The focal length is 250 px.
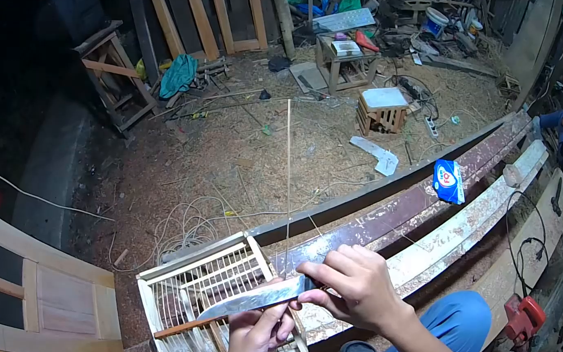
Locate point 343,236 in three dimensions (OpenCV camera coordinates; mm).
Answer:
(187, 181, 725)

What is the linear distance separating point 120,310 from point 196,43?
2.30 meters

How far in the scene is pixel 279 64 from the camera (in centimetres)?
205.1

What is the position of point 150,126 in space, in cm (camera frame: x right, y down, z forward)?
(-106.4, -40.1, 182.1)

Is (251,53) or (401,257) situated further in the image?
(251,53)

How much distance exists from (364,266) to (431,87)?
7.072ft

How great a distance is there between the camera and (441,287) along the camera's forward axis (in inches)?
36.04

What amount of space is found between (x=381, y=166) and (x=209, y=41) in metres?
1.88

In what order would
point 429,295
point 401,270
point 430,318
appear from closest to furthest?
point 430,318 → point 401,270 → point 429,295

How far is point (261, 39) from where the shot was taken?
2175mm

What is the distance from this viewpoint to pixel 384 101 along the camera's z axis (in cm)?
137.3

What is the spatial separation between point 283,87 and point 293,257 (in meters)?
1.56

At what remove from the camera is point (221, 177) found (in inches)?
59.77

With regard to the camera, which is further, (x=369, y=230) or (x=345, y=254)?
(x=369, y=230)

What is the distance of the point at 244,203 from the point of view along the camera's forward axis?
1.42 m

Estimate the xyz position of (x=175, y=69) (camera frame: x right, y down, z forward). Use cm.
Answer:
(-89.1, -91.0, 186.1)

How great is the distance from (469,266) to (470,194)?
52.6cm

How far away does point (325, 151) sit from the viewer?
1565mm

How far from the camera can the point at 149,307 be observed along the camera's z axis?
330mm

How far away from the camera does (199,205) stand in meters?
1.43

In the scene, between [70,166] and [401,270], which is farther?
[70,166]

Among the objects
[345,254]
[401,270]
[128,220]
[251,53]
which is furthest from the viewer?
[251,53]

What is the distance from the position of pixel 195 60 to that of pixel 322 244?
6.162 ft
